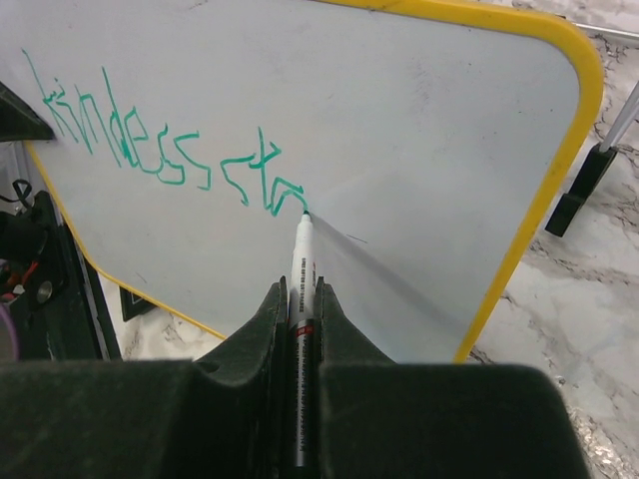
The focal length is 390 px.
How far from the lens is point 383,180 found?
169 millimetres

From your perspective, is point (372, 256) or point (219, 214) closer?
point (372, 256)

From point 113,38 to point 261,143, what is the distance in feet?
0.307

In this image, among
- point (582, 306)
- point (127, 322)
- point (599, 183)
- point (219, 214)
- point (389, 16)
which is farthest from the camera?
point (127, 322)

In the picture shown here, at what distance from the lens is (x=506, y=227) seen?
0.505 feet

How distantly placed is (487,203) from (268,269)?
14.3 centimetres

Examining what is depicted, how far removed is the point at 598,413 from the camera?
25.2 cm

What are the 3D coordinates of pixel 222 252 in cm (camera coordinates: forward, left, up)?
(26.3, 6.7, -0.8)

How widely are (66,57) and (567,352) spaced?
14.50 inches

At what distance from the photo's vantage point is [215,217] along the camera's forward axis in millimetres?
243

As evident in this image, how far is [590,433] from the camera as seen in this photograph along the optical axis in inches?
9.85

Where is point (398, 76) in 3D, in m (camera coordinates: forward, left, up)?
(0.140, -0.027, 0.059)

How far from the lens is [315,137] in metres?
0.173

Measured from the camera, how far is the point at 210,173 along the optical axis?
0.221m

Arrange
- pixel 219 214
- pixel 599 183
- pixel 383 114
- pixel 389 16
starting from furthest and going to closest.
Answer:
1. pixel 599 183
2. pixel 219 214
3. pixel 383 114
4. pixel 389 16

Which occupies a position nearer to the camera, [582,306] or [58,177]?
[582,306]

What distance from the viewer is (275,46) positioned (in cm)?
15.6

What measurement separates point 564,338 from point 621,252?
74 mm

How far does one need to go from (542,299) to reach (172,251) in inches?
10.93

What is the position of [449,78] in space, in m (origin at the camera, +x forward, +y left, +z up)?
(0.132, -0.043, 0.055)

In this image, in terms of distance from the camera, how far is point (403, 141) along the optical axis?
154mm

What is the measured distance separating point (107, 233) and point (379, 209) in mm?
255
